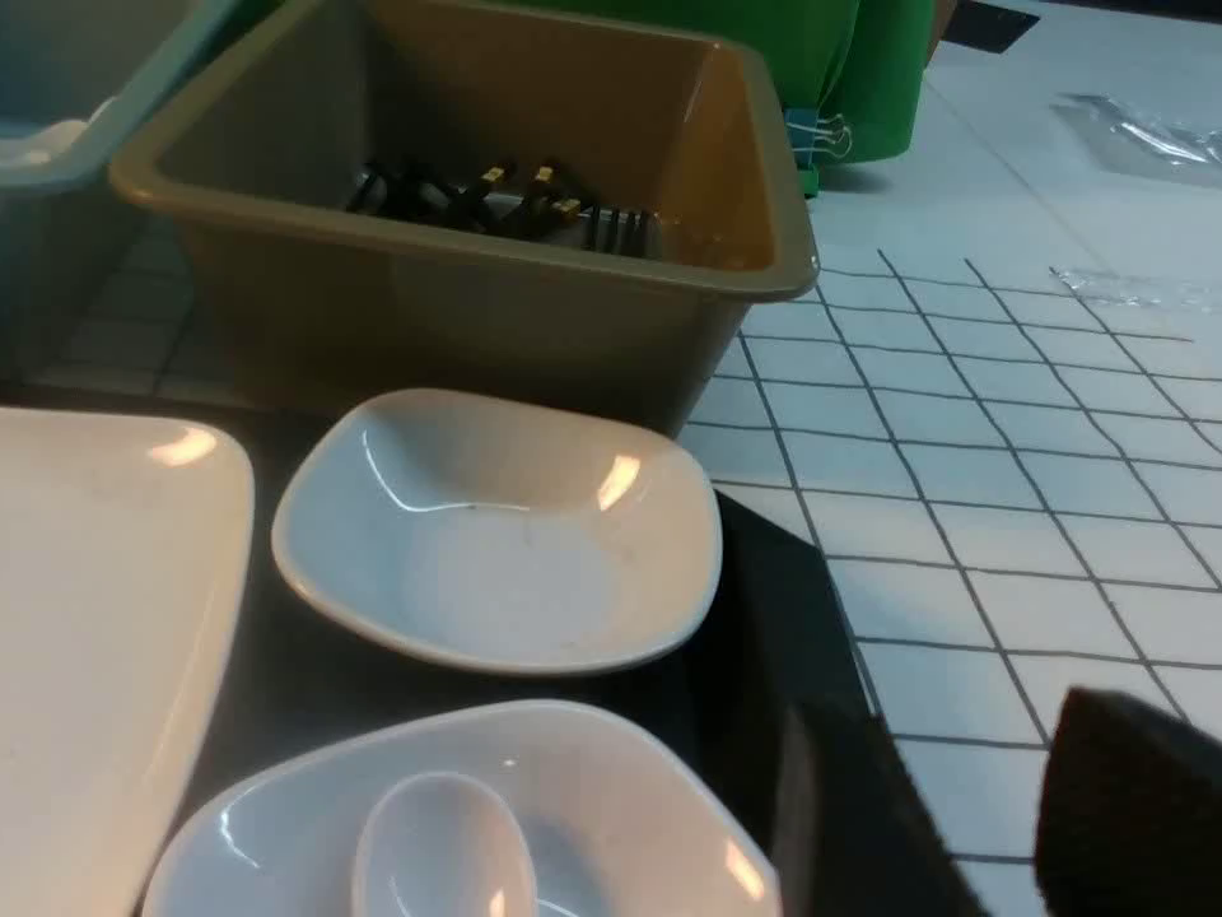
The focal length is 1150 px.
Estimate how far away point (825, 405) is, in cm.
47.4
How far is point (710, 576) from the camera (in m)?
0.317
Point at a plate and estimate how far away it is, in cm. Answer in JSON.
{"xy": [494, 533], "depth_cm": 36.6}
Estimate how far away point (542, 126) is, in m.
0.594
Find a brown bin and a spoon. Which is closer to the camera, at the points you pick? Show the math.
Brown bin: pixel (363, 303), depth ≈ 37.1 cm
Spoon: pixel (443, 855), depth ≈ 25.7 cm
Compare the depths: 25.7 < 37.1
Answer: spoon
